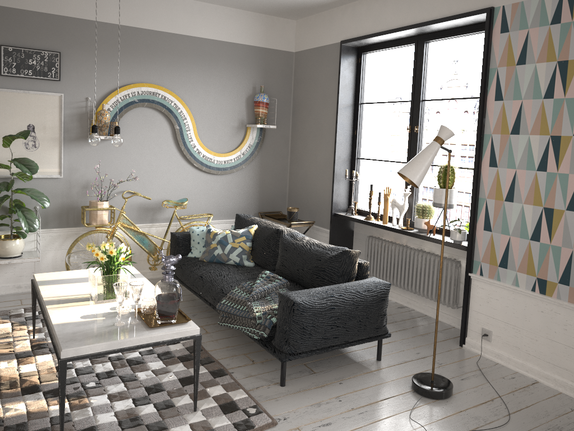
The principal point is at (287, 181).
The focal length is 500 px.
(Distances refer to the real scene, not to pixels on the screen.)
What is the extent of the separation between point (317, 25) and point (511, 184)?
300 centimetres

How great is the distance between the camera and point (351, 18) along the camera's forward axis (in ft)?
16.8

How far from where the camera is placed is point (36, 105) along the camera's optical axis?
4.61 metres

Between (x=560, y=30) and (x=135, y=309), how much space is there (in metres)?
3.21

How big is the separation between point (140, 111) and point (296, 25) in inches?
85.8

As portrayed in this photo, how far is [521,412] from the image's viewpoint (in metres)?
3.00

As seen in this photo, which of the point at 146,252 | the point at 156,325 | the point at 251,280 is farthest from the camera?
the point at 146,252

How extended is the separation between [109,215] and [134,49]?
1714 mm

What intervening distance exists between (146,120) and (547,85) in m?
3.72

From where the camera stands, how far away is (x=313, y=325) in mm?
3133

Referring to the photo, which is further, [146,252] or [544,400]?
[146,252]

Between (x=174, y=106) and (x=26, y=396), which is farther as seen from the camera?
(x=174, y=106)

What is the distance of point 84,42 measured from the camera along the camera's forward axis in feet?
15.7

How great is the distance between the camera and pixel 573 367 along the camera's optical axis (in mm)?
3227

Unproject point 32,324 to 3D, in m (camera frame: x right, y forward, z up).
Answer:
(-2.01, 3.91, -1.13)

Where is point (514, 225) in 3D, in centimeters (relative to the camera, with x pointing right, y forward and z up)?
(164, 358, -32)

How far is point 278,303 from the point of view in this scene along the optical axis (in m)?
3.20

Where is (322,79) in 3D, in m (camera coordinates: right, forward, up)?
(0.40, 5.56, 1.14)

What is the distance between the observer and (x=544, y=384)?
337 centimetres

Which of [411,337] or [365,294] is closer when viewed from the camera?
[365,294]

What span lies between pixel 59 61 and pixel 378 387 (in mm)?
3967

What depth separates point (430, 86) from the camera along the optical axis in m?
44.1

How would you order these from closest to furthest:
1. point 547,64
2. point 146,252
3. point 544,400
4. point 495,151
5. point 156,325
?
point 156,325 < point 544,400 < point 547,64 < point 495,151 < point 146,252
